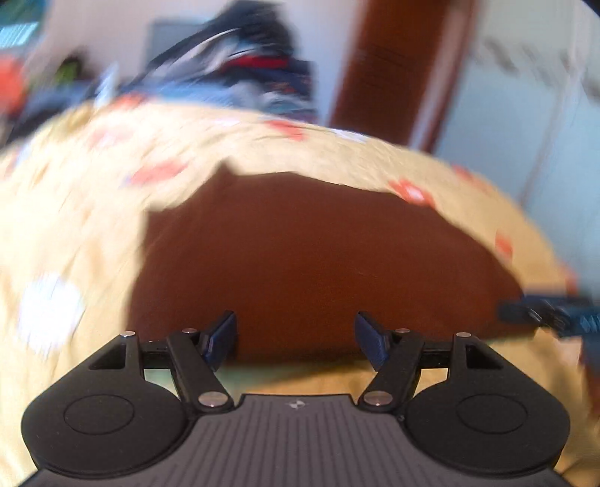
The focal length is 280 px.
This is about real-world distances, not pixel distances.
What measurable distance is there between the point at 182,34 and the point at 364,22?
1.554 m

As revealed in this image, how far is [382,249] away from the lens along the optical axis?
0.298m

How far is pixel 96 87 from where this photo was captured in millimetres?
630

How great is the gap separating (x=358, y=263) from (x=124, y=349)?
219 millimetres

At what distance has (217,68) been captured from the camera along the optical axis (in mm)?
1476

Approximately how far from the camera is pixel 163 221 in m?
0.255

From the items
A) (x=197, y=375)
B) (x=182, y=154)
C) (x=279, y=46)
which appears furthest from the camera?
(x=279, y=46)

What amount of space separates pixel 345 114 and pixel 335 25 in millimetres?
854

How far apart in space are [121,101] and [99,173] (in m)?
0.439

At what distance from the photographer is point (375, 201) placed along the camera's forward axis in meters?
0.400

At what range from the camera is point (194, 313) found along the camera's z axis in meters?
0.179

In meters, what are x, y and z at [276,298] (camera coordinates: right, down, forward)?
(-0.014, 0.037, 0.205)

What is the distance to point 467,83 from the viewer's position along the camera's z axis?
3.724 feet

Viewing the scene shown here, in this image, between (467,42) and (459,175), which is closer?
(459,175)

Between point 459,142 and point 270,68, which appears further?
point 270,68

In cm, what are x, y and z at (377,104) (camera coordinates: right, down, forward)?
(76.0, -133.9, 228.1)

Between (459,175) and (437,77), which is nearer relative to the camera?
(459,175)

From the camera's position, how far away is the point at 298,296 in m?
0.211

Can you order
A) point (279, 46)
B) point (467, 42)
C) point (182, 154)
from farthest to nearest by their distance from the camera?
point (279, 46) > point (467, 42) > point (182, 154)

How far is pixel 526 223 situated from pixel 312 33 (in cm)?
219.3

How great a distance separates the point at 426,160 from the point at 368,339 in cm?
78.2

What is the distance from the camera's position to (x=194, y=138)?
45.0cm

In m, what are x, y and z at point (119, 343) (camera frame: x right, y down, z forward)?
(-0.063, 0.034, 0.081)
